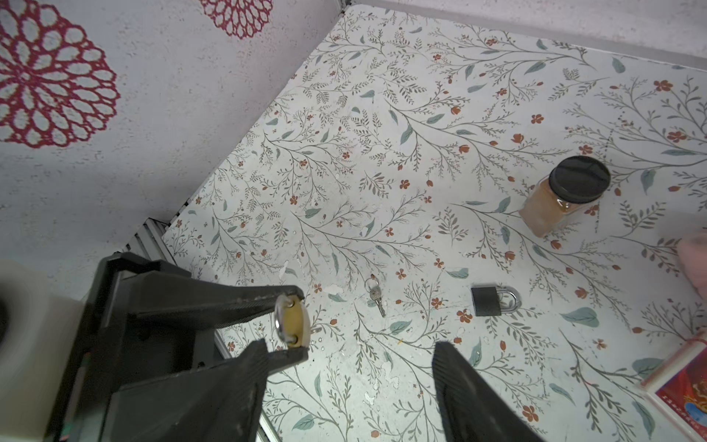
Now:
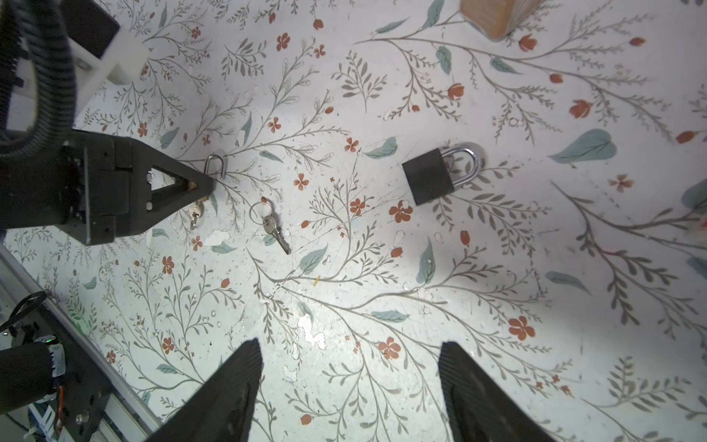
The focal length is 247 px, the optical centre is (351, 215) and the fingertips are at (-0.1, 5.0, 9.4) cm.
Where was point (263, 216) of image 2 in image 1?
[370, 287]
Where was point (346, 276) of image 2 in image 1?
[421, 345]
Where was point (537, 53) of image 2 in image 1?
[560, 252]
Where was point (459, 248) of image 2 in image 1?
[498, 351]
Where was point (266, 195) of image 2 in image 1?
[374, 273]
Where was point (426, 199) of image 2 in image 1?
[483, 314]
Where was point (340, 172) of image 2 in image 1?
[428, 277]
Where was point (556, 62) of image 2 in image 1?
[571, 261]
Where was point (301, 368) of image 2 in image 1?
[378, 397]
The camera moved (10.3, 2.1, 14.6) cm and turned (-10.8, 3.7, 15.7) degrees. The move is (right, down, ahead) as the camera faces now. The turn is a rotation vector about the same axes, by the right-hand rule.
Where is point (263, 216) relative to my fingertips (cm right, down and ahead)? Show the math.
Match in image 1: (370, 287)
Lens distortion: small
With the camera's turn undone = (370, 287) rotated by (10.8, -3.7, -15.7) degrees = (366, 234)
Parallax in x = 366 - 263 = 103 px
Pixels from centre = 366 - 351 = 15 px
Depth = (focal length * move right - pixels from centre * move ahead) / parallax = (247 * 10.3 - 15 * 14.6) / 103 = (2544.1 - 219) / 103 = 2325.1 / 103 = 22.6 cm
Right of the camera = (x - centre x) * depth / focal length = (263 - 351) * 22.6 / 247 = -8.1 cm
Down from the camera = (y - centre y) * depth / focal length = (216 - 215) * 22.6 / 247 = 0.1 cm
Offset = (right, down, depth) - fingertips = (-8.1, 0.1, 22.6) - (-0.1, 5.0, 9.4) = (-8.0, -4.9, 13.2) cm
Between the fingers? no
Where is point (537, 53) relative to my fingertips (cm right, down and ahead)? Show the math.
Match in image 1: (560, 252)
Lens distortion: small, but non-square pixels can throw off triangulation
Depth by eye ≈ 17.1 cm
Right of the camera ≈ 12.9 cm
Down from the camera ≈ -10.5 cm
Offset = (right, down, depth) - fingertips = (12.9, -10.5, 17.1) - (-0.1, 5.0, 9.4) = (13.0, -15.5, 7.7) cm
Between the fingers? no
